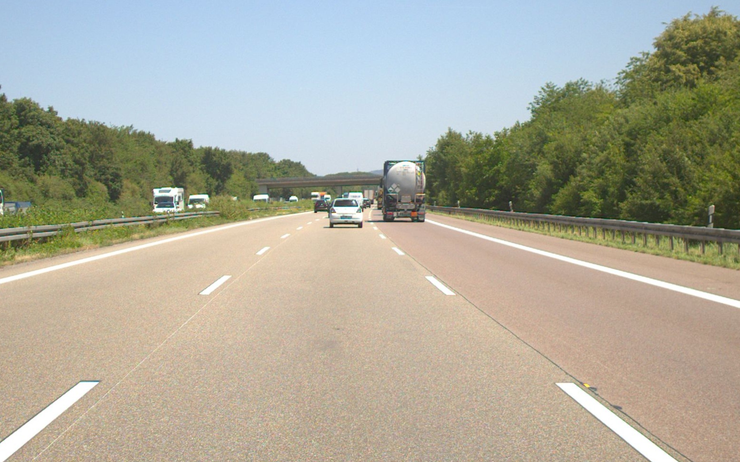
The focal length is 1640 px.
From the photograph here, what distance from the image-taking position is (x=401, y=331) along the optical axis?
18214 millimetres

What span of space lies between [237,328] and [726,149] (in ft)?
158

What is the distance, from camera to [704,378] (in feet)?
45.1

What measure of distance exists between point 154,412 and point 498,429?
2.44 metres

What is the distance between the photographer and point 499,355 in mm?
15595

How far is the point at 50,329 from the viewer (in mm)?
18212

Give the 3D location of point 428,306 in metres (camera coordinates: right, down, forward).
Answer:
(0.79, 1.02, 22.34)

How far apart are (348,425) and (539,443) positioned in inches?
52.9

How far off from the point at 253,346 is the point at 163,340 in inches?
44.2

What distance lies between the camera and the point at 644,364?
48.6ft

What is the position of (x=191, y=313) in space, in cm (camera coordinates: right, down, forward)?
(-222, 103, 2040)

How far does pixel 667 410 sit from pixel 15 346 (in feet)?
23.9

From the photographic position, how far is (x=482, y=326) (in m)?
19.1

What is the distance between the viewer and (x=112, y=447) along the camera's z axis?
984 centimetres

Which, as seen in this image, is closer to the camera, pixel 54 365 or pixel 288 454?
pixel 288 454

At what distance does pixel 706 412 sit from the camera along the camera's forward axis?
11.6 metres

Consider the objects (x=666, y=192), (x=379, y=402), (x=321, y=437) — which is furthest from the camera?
(x=666, y=192)

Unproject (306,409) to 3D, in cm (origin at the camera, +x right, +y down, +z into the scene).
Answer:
(-45, 125, 1158)

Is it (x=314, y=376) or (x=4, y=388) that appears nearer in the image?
(x=4, y=388)

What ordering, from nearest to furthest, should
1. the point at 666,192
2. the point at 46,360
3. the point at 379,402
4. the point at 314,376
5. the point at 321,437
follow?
1. the point at 321,437
2. the point at 379,402
3. the point at 314,376
4. the point at 46,360
5. the point at 666,192

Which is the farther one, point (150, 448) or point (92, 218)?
point (92, 218)

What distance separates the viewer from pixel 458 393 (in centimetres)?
1262

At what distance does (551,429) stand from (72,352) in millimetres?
6293
